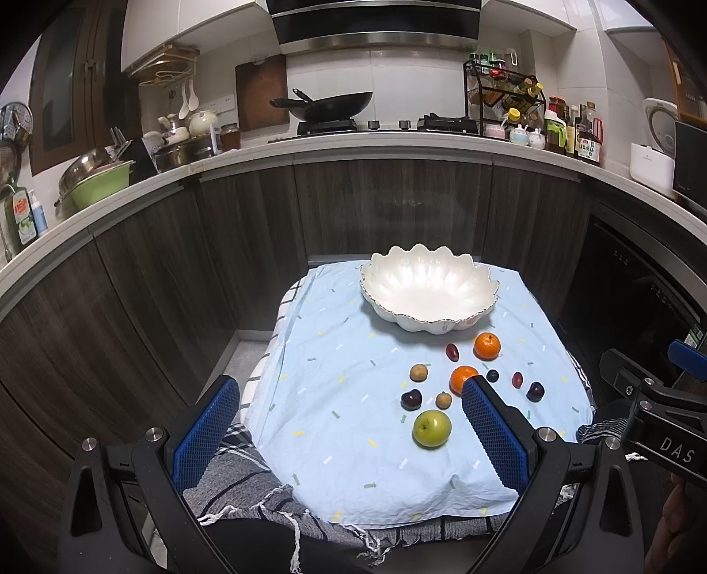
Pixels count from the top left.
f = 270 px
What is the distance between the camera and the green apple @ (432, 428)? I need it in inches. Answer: About 11.4 in.
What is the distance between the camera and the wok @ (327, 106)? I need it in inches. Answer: About 29.6 in.
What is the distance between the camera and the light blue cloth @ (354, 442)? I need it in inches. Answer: About 12.5 in.
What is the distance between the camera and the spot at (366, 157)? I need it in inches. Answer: About 26.8 in.
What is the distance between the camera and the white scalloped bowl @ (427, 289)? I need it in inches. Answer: About 23.2 in.
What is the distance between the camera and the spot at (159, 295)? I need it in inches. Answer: About 25.6 in.
